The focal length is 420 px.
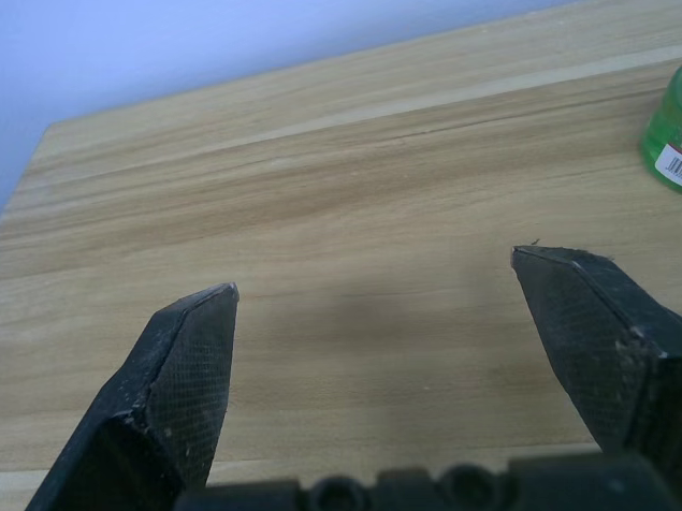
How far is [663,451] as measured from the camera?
0.062 m

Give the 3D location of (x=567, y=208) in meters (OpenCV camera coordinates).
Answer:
(0.086, -0.018, 0.157)

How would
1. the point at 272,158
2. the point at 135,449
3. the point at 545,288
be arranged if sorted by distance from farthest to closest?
the point at 272,158 → the point at 545,288 → the point at 135,449

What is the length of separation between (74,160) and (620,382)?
0.296 metres

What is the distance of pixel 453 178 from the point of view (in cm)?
17.9

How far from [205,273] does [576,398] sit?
0.469 feet

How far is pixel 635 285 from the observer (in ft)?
0.235

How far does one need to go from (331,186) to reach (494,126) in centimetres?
7.9

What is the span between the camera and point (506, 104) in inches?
7.69

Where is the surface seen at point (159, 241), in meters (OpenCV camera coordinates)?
(-0.084, -0.007, 0.195)

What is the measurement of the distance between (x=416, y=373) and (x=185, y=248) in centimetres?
11.6

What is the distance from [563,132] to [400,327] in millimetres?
113

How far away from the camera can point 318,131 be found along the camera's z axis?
215 millimetres

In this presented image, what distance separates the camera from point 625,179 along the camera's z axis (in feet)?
0.522

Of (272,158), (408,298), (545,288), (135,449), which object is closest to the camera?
(135,449)

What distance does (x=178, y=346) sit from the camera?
0.237 ft

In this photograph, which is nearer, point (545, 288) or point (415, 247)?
point (545, 288)

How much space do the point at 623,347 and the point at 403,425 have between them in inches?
3.00

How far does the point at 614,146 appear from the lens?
168 mm

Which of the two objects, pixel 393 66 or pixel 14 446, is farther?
pixel 393 66

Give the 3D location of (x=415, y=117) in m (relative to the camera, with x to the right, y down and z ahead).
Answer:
(0.036, -0.067, 0.205)

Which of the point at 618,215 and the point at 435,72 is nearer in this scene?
the point at 618,215

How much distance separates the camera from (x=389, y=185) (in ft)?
0.607
